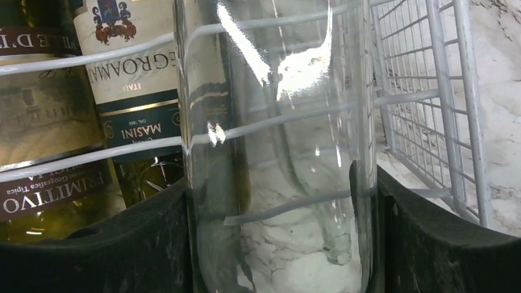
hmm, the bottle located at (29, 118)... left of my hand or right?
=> left
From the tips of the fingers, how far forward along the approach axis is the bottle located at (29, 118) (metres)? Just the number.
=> 0.040
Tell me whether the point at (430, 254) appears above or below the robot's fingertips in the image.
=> below
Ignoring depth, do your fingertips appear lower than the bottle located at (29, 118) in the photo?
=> yes
